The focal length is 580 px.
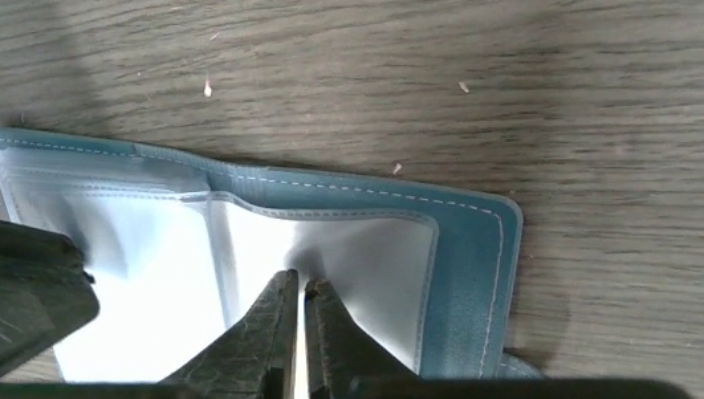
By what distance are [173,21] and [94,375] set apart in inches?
4.98

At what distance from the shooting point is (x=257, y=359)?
0.088 metres

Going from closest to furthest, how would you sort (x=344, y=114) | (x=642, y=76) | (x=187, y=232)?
1. (x=642, y=76)
2. (x=344, y=114)
3. (x=187, y=232)

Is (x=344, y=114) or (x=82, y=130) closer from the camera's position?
(x=344, y=114)

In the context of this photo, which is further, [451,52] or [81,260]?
[81,260]

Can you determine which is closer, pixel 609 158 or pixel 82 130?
pixel 609 158

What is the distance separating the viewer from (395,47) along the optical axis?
0.116 m

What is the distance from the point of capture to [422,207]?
0.128m

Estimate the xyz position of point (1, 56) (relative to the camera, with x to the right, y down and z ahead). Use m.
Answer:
(-0.100, -0.041, 0.157)

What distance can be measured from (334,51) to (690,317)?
0.091 m

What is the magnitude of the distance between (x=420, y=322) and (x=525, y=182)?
0.140 ft

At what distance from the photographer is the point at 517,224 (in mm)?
122

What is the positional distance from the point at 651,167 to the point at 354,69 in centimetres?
6.0

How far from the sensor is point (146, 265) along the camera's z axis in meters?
0.158

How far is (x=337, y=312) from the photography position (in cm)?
11.4

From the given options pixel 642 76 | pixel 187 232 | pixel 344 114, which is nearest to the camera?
pixel 642 76

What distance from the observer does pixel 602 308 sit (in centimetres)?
12.5

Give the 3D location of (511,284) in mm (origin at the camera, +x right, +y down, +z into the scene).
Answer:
(34, 19, 127)

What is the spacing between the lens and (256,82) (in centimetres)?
13.1

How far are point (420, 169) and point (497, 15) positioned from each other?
3.5 centimetres

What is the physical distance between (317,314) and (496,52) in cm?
6.1

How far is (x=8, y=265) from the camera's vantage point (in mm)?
126

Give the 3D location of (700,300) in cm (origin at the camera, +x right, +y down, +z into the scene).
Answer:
(6.9, 2.0, 11.7)
